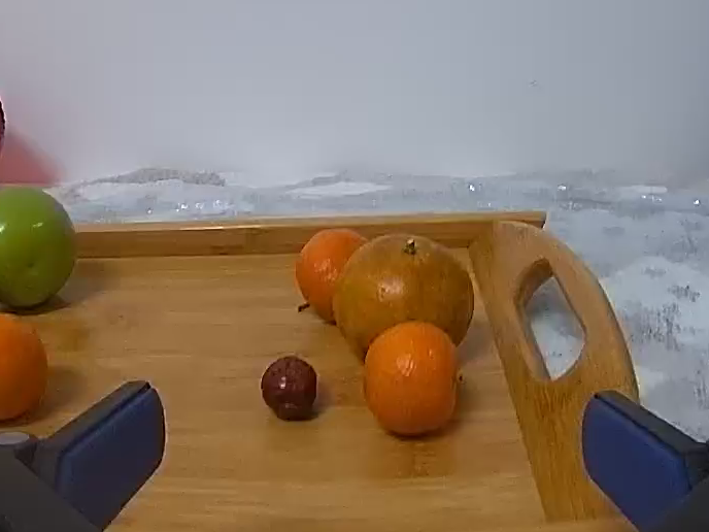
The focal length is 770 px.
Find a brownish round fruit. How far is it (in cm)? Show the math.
Pixel: (398, 279)
Edges: (334, 300), (471, 283)
Size in pixels = sqrt((471 - 334)^2 + (300 - 283)^2) = 138 px
Real size: about 5.1 cm
Depth = focal length * real size / size in pixels = 770 * 5.1 / 138 = 28.5 cm
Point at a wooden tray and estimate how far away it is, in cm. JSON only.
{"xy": [330, 507], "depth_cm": 21.6}
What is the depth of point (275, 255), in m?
0.409
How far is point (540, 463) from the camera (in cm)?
22.8
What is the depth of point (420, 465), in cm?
23.4
